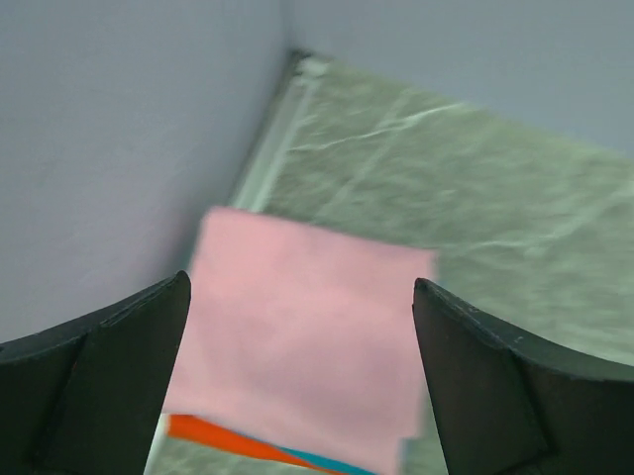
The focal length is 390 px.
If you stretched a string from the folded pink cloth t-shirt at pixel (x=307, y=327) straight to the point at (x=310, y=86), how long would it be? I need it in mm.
Straight line: 321 mm.
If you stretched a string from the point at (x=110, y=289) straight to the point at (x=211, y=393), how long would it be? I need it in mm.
Straight line: 129 mm.
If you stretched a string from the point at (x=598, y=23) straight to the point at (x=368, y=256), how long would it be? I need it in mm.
Straight line: 294 mm.
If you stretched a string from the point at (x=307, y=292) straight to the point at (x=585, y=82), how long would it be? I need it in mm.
Straight line: 364 mm.
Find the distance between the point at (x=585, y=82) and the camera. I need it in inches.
Estimated at 15.9 in.
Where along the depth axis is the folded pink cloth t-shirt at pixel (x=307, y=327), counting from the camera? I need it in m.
The folded pink cloth t-shirt at pixel (x=307, y=327) sits about 0.368 m away.
